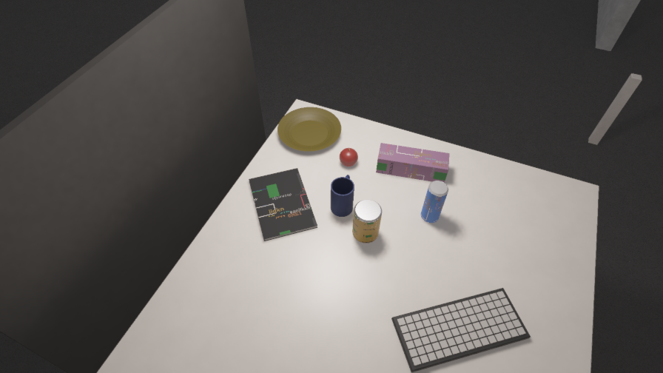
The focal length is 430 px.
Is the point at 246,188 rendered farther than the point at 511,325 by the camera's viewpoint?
Yes

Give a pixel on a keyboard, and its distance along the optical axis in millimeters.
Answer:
(459, 329), 1023 millimeters

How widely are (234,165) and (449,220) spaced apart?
0.84 metres

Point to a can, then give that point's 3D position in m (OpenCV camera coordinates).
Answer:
(366,220), at (0.090, 0.088, 1.106)

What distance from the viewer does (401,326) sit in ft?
3.37

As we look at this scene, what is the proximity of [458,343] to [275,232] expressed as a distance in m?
0.55

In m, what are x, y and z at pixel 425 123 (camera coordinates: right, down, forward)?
(0.559, -0.375, 2.552)

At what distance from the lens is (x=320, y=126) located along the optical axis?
4.846ft

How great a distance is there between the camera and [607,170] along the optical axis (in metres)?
2.33

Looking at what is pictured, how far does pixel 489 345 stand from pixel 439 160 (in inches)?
21.18

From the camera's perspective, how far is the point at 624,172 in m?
2.32

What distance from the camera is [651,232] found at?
6.825 feet

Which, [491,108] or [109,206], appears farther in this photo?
[491,108]

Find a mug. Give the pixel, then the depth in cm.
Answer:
(342,202), 119.1 cm

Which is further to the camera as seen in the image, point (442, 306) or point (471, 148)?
point (471, 148)

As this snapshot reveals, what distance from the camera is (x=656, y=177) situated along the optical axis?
2.30 metres

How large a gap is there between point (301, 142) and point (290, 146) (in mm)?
56

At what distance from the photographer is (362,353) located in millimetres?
1004

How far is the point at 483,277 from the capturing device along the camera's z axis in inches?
44.35

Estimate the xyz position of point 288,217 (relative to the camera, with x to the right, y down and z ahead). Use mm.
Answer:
(-121, 90, 1229)
